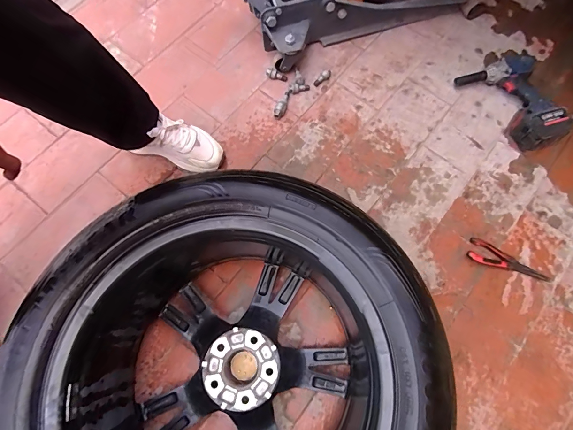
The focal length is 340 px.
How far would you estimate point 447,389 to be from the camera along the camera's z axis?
1.660 feet

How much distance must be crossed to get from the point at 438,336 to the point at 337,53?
2.771ft

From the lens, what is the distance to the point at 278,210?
598 mm

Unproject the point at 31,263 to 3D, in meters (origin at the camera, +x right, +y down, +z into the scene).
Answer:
(-0.612, 0.117, 0.858)

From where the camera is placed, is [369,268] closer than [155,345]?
Yes

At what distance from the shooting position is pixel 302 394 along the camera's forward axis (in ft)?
2.384

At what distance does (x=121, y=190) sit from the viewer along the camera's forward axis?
90.1 centimetres

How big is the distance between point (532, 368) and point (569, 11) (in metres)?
1.180

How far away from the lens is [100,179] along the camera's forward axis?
2.993 feet

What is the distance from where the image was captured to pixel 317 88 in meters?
0.956

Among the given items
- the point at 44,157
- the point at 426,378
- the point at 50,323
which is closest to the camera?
the point at 426,378

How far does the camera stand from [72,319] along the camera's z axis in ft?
1.819

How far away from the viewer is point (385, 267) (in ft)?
1.803

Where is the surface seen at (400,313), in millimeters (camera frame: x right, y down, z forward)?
(183, 158, 527)

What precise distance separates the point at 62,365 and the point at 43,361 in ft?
0.087

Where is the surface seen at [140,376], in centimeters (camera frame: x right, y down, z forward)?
(-31.5, 35.2, 75.5)

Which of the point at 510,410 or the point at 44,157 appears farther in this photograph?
the point at 44,157

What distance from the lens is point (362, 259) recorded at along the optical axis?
1.838 feet

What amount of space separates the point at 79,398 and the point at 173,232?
0.972 feet

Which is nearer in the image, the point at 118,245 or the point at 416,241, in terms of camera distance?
the point at 118,245

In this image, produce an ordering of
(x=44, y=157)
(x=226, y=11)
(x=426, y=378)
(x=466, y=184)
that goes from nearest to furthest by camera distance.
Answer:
(x=426, y=378), (x=466, y=184), (x=44, y=157), (x=226, y=11)

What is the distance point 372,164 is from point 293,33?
1.357 feet

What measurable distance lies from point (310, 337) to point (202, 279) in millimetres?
289
